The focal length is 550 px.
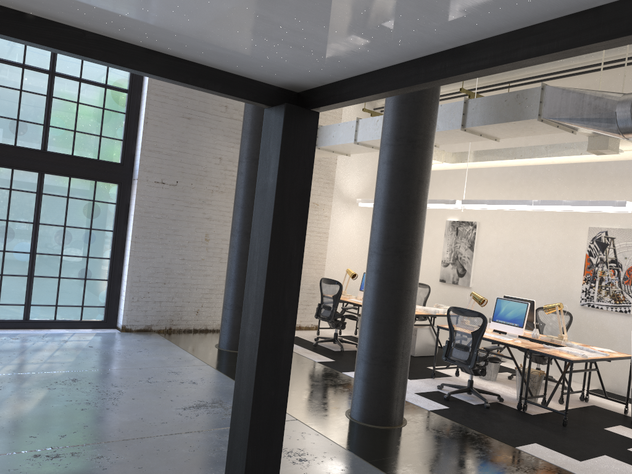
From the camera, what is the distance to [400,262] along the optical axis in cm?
517

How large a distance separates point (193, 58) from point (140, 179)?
6.63 meters

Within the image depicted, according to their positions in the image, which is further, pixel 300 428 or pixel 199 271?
pixel 199 271

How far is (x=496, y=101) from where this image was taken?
5.34m

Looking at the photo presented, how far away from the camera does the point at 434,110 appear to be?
5.25 meters

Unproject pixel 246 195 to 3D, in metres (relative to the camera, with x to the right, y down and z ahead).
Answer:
(-0.98, -0.70, 7.70)

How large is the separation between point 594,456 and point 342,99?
4.61 meters

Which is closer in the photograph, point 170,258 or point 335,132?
point 335,132

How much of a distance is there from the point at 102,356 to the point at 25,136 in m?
3.31

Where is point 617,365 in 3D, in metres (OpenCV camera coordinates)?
(4.25, 1.68, 7.71)

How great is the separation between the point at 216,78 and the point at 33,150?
21.7ft

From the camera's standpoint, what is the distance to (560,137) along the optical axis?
8.72 meters

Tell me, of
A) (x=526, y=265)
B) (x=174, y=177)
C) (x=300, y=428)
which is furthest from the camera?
(x=526, y=265)

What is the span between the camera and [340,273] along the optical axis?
10.5 m

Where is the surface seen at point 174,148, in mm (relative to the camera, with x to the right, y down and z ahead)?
(-2173, -1495, 8433)

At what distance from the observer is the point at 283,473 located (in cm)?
394

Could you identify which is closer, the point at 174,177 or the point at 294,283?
the point at 294,283

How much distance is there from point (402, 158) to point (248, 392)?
3.54 metres

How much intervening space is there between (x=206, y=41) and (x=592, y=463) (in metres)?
4.90

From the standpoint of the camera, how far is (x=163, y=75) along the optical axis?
190cm

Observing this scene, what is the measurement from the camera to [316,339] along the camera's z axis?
9000 mm

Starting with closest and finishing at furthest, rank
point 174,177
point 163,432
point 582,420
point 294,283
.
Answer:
point 294,283
point 163,432
point 582,420
point 174,177

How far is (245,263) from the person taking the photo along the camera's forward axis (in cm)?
770
